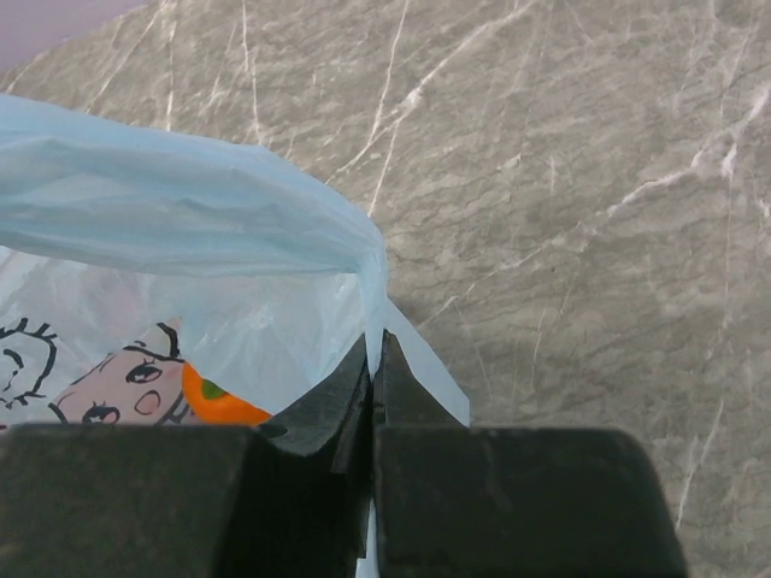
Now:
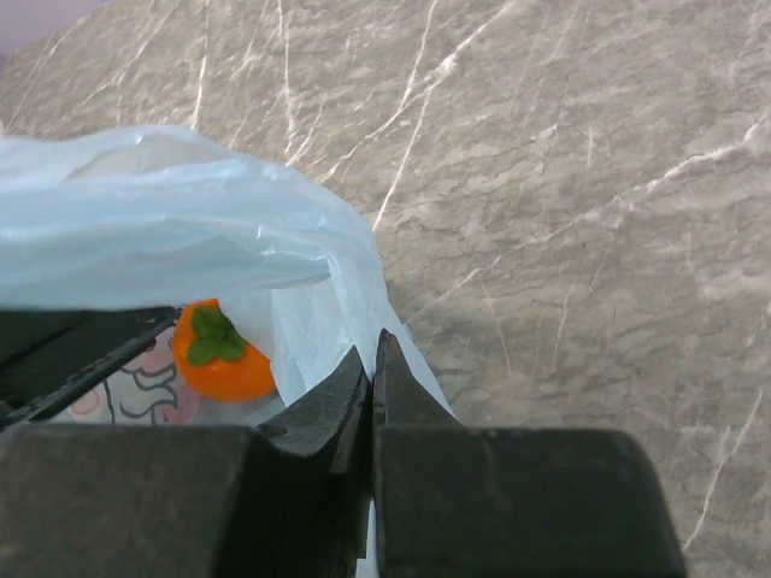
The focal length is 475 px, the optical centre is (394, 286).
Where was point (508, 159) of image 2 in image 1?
[477, 189]
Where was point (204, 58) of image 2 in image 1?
[170, 94]
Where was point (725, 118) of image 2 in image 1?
[673, 146]
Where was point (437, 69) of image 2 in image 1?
[403, 102]
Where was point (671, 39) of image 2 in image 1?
[620, 72]
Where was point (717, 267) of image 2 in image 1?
[676, 286]
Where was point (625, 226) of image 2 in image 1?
[590, 250]
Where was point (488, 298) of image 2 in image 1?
[465, 324]
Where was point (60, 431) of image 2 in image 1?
on the gripper
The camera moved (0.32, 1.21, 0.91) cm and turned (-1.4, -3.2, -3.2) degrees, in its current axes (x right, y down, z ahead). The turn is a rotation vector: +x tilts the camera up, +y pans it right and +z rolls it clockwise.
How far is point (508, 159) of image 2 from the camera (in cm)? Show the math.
Same point in image 1: (477, 189)
Lens distortion: small
Corrected for the turn = (477, 189) rotated by (1.4, 3.2, 3.2) degrees = (511, 181)
Disparity in y = 181 − 159 = 22 px
Pixels from centre = 181 − 286 = -105 px
Depth = (focal length × move down − pixels from centre × move ahead) ÷ disparity = (475 × 1.21 − (-105) × 0.91) ÷ 22 = (574.75 − (-95.55)) ÷ 22 = 670.3 ÷ 22 = 30.5 cm
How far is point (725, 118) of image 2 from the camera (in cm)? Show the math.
Same point in image 1: (673, 146)
Lens distortion: small
Corrected for the turn = (673, 146) rotated by (1.4, 3.2, 3.2) degrees = (720, 145)
Disparity in y = 145 − 118 = 27 px
Pixels from centre = 145 − 286 = -141 px
Depth = (focal length × move down − pixels from centre × move ahead) ÷ disparity = (475 × 1.21 − (-141) × 0.91) ÷ 27 = (574.75 − (-128.31)) ÷ 27 = 703.06 ÷ 27 = 26.0 cm
